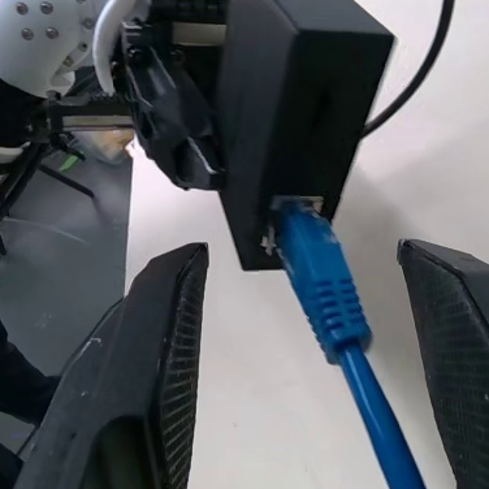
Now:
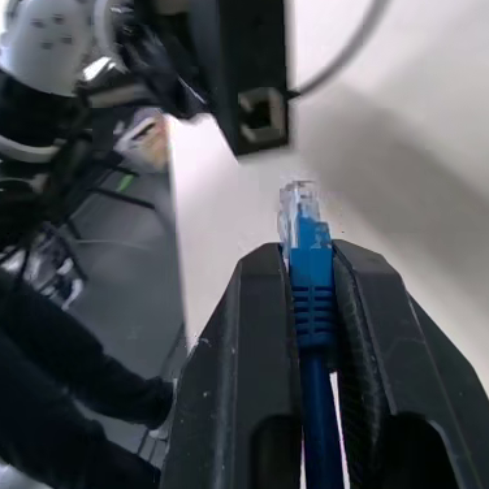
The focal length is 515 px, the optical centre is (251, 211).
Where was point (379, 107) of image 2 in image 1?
[367, 180]
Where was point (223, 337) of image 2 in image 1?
on the gripper
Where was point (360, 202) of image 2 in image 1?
hidden
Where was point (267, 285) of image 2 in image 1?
on the gripper
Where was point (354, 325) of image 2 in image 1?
on the gripper
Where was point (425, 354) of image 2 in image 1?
on the gripper
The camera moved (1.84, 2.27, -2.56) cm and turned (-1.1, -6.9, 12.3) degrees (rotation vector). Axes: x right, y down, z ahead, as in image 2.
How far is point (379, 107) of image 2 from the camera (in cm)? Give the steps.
Match in image 1: (367, 180)
Lens distortion: small
With the camera's turn undone = (367, 180) rotated by (1.1, 6.9, -12.3) degrees = (423, 137)
Shift in x = 423 − 379 = 44 px
Pixels from centre = 423 − 251 = 172 px
Depth = (focal length × move right − pixels from centre × move ahead) ÷ shift = (515 × 1.84 − 172 × (-2.56)) ÷ 44 = (947.6 − (-440.32)) ÷ 44 = 1387.92 ÷ 44 = 31.5 cm
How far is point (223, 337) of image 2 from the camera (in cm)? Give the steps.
Match in image 1: it moves with the camera, so can't triangulate
Depth ≈ 6.9 cm
